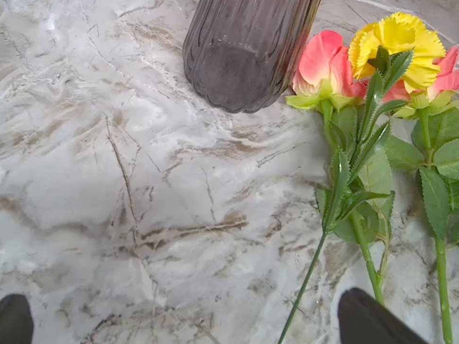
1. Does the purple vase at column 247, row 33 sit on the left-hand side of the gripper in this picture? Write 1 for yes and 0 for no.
0
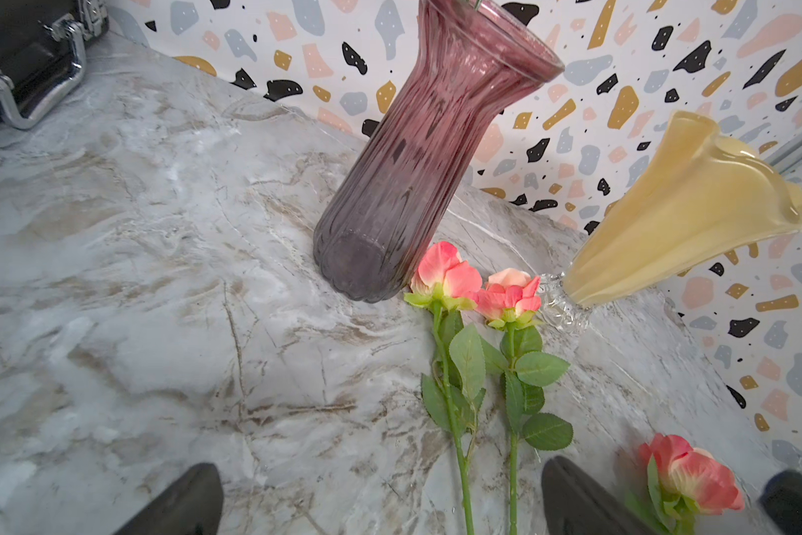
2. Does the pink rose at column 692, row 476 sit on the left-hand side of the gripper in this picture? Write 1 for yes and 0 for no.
0
